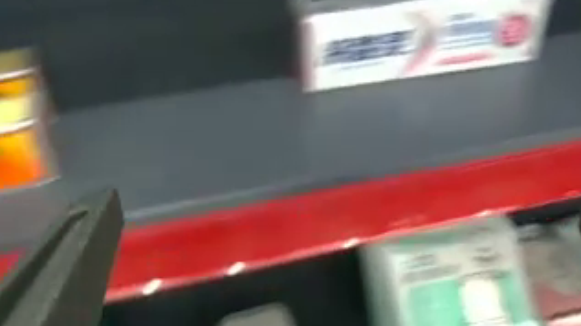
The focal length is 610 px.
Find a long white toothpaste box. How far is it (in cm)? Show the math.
Pixel: (418, 30)
Edges: (299, 44), (549, 11)
Span in pixels = sqrt((549 - 299)^2 + (44 - 11)^2) = 252 px
Physical span ≈ 19.3 cm
Depth = focal length * physical span / span in pixels = 610 * 19.3 / 252 = 46.7 cm
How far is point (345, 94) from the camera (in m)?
0.454
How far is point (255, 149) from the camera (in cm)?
40.2
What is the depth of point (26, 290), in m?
0.098
